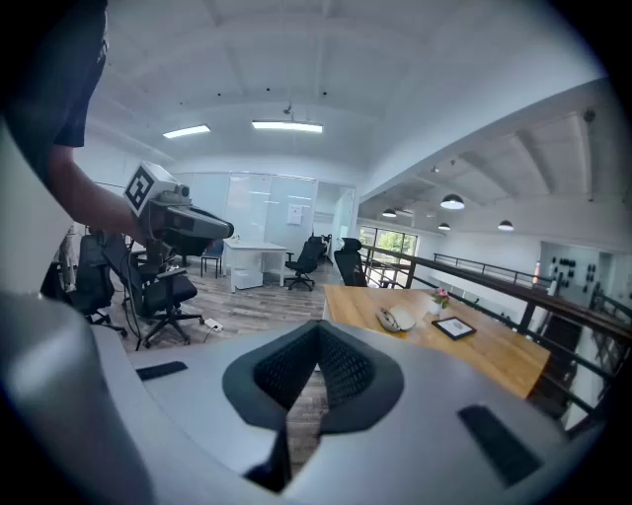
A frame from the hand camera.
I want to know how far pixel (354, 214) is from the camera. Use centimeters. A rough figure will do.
353 cm
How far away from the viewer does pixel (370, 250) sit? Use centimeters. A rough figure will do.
282 cm
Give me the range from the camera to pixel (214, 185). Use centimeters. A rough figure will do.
314 cm
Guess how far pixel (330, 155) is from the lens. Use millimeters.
3261 mm
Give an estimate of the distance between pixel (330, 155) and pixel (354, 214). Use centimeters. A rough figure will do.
156 cm
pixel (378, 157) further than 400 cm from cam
Nope
